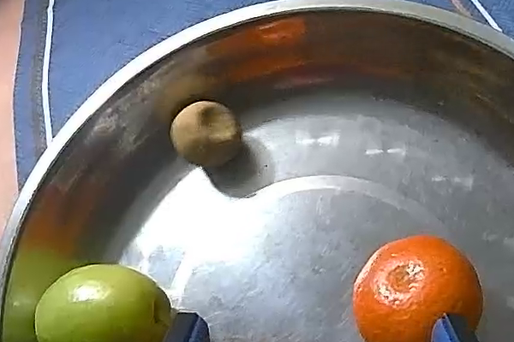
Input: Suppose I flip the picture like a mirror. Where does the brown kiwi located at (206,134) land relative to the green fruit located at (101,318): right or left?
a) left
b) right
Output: a)
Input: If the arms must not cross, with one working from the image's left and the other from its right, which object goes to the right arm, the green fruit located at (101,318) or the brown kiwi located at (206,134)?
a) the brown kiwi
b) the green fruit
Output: a)
